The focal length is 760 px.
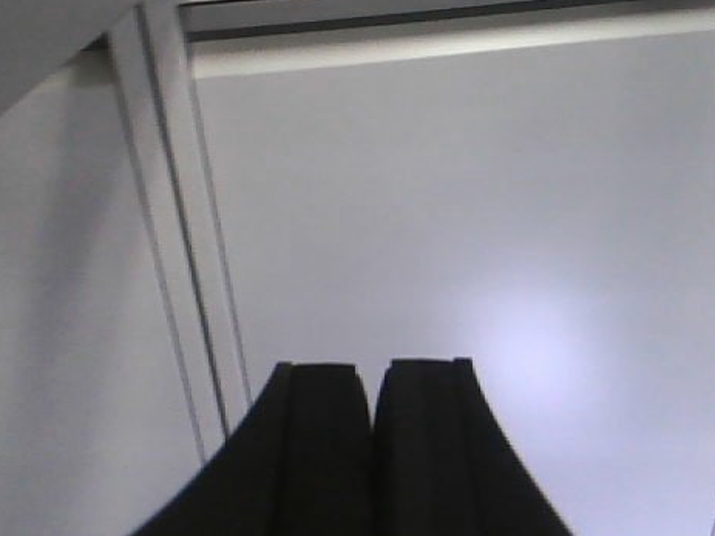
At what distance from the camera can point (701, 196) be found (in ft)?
1.76

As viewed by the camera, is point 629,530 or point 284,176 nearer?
point 284,176

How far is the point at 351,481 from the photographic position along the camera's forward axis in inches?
3.43

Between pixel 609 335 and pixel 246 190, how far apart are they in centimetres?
30.7

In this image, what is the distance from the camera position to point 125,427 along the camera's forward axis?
628 mm

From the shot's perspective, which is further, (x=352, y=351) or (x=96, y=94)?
(x=352, y=351)

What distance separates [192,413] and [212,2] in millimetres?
328

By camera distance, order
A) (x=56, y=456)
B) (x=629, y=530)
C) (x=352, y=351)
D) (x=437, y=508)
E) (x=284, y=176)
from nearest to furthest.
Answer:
(x=437, y=508) < (x=284, y=176) < (x=352, y=351) < (x=56, y=456) < (x=629, y=530)

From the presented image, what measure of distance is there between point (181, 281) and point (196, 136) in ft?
0.38

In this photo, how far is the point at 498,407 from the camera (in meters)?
0.64

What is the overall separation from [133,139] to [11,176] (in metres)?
0.09

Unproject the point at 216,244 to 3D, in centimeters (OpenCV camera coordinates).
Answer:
(-10.0, -1.7, 54.2)

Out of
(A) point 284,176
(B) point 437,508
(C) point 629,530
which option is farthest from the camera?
(C) point 629,530

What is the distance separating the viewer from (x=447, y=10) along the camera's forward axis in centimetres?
47.3

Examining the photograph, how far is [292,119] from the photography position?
1.610ft

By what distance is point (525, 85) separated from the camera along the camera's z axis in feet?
1.59

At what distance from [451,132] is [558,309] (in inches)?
6.91

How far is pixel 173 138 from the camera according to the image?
0.49 meters

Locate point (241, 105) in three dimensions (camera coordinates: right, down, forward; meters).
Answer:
(-0.074, -0.104, 0.485)

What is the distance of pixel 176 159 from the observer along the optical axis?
503 mm

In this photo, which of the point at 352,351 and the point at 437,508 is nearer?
the point at 437,508

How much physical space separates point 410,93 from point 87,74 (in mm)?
199

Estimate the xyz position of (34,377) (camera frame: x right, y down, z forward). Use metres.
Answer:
(-0.245, 0.083, 0.593)
